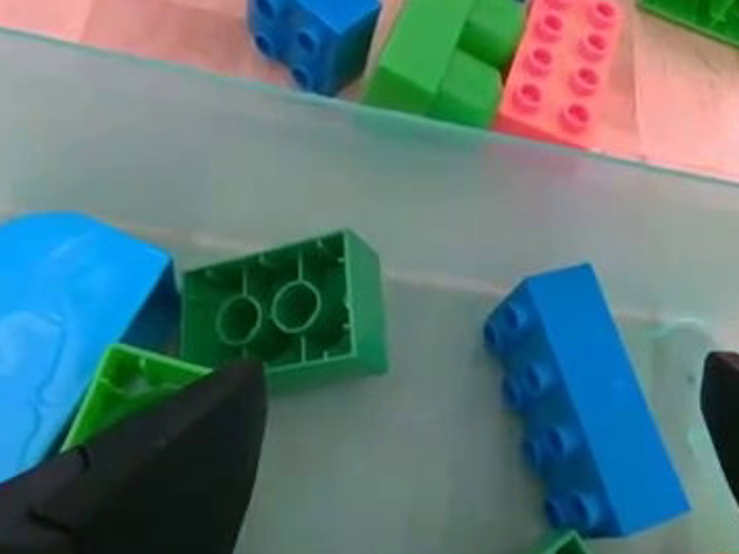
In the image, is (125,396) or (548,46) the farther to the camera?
(548,46)

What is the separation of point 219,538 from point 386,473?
92 mm

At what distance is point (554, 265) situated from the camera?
0.631 ft

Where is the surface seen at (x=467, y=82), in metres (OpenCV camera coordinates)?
(0.029, -0.058, 0.198)

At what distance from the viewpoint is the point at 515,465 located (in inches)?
7.22

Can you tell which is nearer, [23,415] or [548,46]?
[23,415]

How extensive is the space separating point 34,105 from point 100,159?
20 millimetres

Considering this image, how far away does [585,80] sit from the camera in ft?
0.698

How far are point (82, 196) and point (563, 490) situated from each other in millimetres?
145

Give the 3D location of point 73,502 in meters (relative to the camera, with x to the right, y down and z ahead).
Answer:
(-0.027, 0.021, 0.065)

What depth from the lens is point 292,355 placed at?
0.539 feet

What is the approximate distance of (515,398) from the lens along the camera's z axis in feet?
0.588

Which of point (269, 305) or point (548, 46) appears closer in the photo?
point (269, 305)

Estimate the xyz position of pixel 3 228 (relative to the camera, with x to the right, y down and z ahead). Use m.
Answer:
(-0.079, -0.011, 0.151)

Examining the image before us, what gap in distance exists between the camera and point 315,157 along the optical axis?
15.5 centimetres

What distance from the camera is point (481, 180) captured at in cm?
15.8

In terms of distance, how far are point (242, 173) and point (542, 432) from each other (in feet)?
0.324

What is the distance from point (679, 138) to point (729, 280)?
0.074m

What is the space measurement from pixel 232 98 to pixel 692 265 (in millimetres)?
129

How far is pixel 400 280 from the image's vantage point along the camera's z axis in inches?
7.79

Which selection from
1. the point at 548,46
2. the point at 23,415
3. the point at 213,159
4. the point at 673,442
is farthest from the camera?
the point at 548,46

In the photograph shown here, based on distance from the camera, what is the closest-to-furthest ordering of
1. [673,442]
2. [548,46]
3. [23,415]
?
[23,415], [673,442], [548,46]

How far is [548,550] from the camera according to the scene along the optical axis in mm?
155
